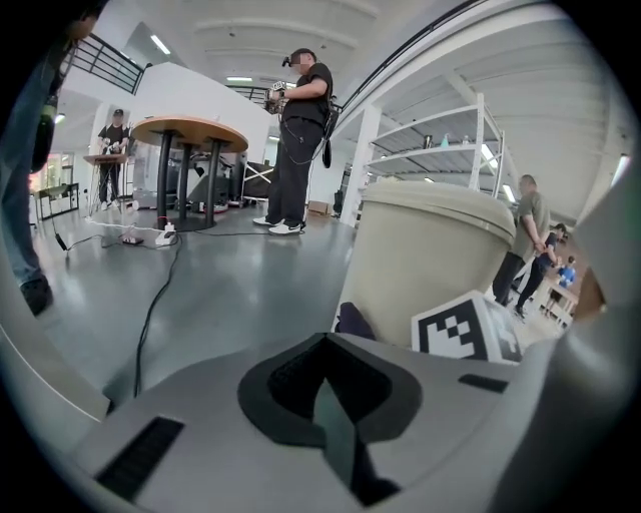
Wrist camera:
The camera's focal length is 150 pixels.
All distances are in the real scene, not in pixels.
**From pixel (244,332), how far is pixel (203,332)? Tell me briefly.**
approx 10.8 cm

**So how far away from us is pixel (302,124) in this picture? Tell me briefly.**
99.7 cm or so.

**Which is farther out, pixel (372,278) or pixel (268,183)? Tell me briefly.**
Looks like pixel (268,183).

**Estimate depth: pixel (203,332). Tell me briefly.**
Roughly 30.3 cm from the viewpoint.

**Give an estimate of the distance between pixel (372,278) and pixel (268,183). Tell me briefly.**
I get 254.0 cm.

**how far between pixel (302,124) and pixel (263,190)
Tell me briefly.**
The distance is about 152.5 cm.

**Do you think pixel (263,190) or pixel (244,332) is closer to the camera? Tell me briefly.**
Pixel (244,332) is nearer.

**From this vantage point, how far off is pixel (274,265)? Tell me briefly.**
Roughly 74.7 cm from the viewpoint.

